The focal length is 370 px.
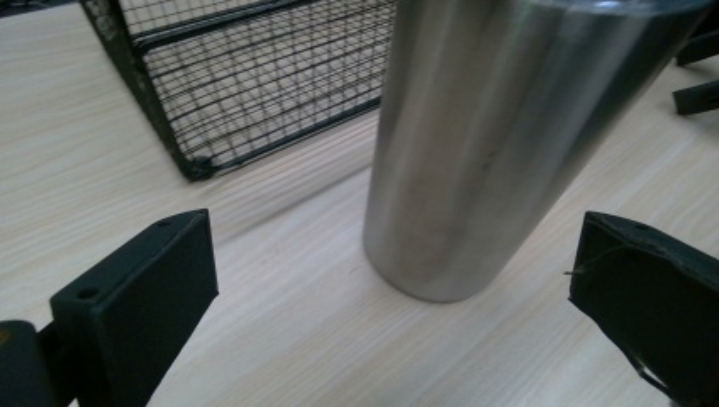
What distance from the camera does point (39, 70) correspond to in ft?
1.035

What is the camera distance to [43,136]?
26.9 centimetres

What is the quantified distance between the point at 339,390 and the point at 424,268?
7.3 centimetres

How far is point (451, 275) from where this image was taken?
182mm

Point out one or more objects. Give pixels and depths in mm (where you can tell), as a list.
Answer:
- tumbler (492, 144): 116 mm
- wire basket (255, 77)

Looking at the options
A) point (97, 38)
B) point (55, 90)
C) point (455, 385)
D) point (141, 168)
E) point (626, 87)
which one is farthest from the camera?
point (97, 38)

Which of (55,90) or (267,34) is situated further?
(267,34)

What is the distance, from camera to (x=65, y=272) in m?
0.208

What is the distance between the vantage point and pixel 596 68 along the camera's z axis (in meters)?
0.093

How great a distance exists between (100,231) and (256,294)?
0.108m

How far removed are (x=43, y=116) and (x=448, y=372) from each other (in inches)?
13.44

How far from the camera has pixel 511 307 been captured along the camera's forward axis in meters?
0.213

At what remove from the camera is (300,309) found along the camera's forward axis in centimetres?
20.5

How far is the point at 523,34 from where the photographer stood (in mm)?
90

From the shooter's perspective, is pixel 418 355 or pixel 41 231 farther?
pixel 41 231

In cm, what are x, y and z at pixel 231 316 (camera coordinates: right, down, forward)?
(-7.0, 6.1, 20.0)

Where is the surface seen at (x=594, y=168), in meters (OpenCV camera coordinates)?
(0.185, -0.028, 0.288)

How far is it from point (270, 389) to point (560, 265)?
0.187m
